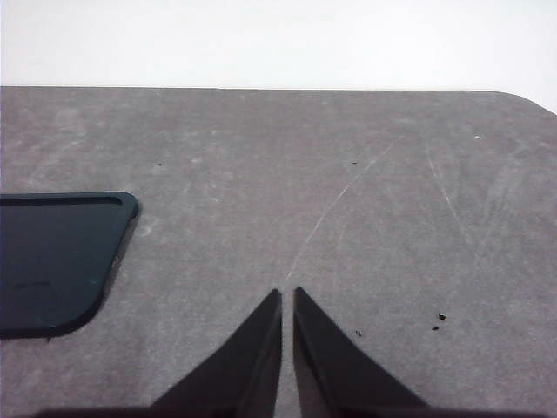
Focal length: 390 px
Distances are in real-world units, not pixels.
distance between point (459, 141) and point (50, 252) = 0.49 metres
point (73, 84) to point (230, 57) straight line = 0.27 metres
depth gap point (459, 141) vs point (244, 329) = 0.44 metres
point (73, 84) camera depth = 0.66 metres
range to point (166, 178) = 0.42 metres
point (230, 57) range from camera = 0.66 metres
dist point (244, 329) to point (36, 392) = 0.19 metres
